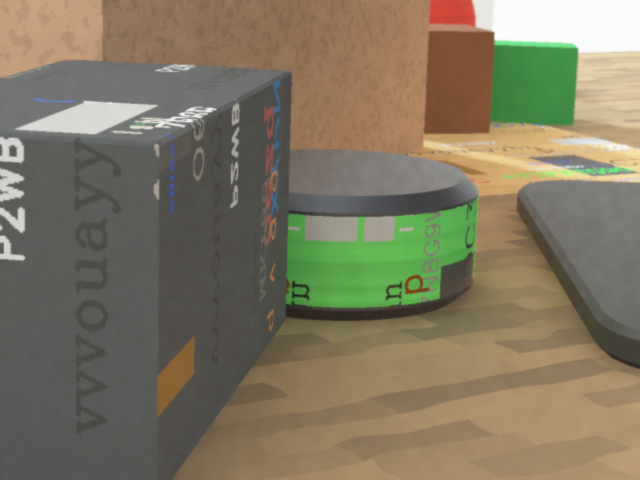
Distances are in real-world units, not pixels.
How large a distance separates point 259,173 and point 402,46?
316 mm

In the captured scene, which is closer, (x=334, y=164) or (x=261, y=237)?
(x=261, y=237)

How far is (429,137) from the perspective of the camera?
72.1cm

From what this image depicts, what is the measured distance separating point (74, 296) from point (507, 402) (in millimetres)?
116

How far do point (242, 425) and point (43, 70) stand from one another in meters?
0.107

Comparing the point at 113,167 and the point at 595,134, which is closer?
the point at 113,167

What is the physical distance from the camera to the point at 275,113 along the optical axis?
358 millimetres

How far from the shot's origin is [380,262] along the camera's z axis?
15.33 inches

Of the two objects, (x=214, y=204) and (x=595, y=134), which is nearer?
(x=214, y=204)

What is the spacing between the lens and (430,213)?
39.4 centimetres

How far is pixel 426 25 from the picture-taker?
2.220 feet

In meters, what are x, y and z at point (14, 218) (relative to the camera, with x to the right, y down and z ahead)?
(-0.056, -0.004, 0.263)

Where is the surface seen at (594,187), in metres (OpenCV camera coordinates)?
(0.104, -0.020, 0.548)

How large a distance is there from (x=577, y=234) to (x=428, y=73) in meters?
0.272

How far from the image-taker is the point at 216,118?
0.297 metres

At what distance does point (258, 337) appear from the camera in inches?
14.02

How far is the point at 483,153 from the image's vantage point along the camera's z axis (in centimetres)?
67.8
